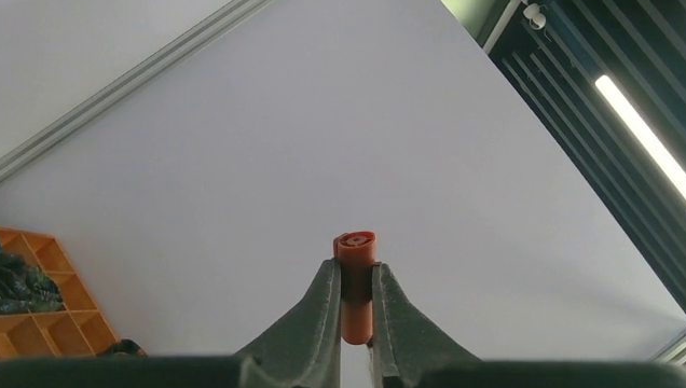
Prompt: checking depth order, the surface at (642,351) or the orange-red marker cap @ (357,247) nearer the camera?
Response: the orange-red marker cap @ (357,247)

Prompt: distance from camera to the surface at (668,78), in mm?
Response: 1887mm

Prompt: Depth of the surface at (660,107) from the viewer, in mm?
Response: 2023mm

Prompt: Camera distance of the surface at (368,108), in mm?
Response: 909mm

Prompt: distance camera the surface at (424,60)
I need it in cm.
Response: 91.0cm

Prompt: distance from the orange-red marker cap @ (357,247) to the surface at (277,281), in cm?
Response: 77.3cm

